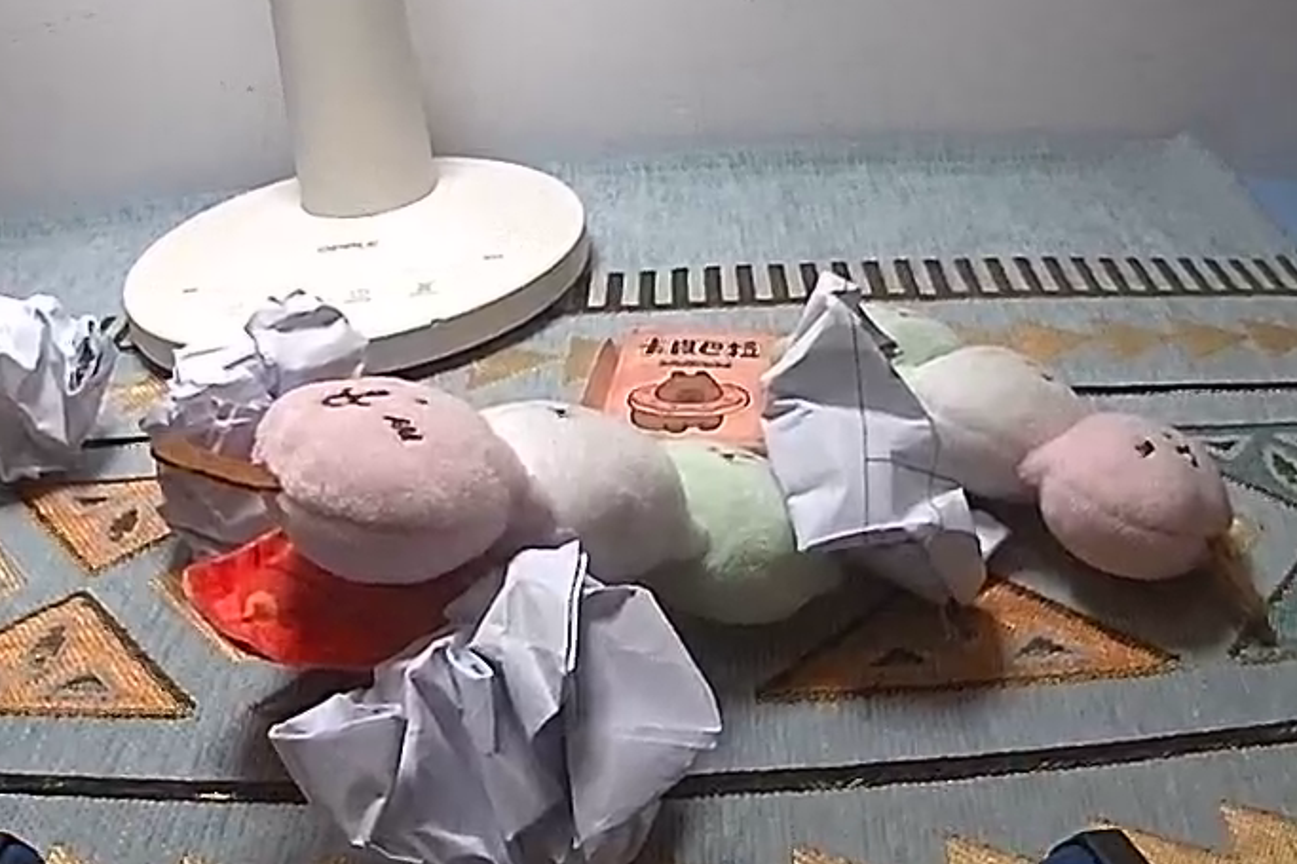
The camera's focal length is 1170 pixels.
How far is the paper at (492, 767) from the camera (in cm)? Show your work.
Physical size ≈ 5.3 cm
Opposite edges: (367, 857), (676, 637)
Size in the image = √((676 − 367)² + (857 − 637)²) = 379 px
Depth = focal length × physical size ÷ size in the image = 1170 × 5.3 ÷ 379 = 16.4 cm
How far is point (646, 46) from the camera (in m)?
0.42
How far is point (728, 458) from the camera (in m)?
0.22
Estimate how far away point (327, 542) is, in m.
0.17
